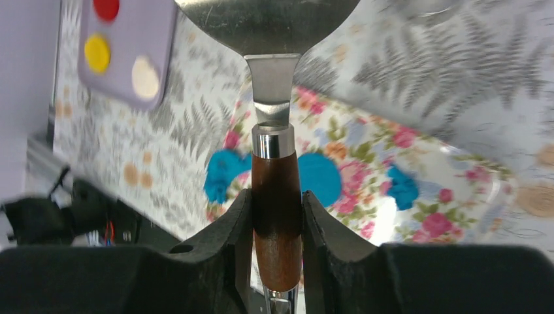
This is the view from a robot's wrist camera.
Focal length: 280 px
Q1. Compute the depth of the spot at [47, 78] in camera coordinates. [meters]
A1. It's 0.627 m away.

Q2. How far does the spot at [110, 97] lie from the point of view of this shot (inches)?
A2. Approximately 19.4 in.

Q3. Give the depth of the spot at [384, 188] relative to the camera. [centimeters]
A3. Close to 29.4 cm.

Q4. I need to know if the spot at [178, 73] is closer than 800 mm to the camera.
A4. Yep

